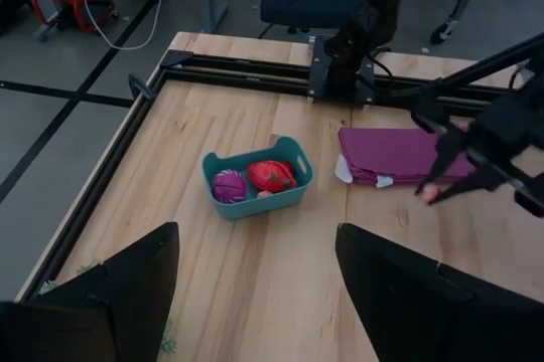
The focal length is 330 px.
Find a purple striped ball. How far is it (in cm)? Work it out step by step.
Pixel: (229, 185)
Edge pixels: (212, 186), (246, 186)
Apparent size = 246 - 212 = 34 px
Physical size ~ 5.0 cm
Distance = focal length * physical size / apparent size = 330 * 5.0 / 34 = 48.5 cm
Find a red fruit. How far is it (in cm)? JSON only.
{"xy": [271, 176], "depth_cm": 48.6}
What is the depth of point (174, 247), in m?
0.10
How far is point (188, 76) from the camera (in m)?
0.69
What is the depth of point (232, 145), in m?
0.58
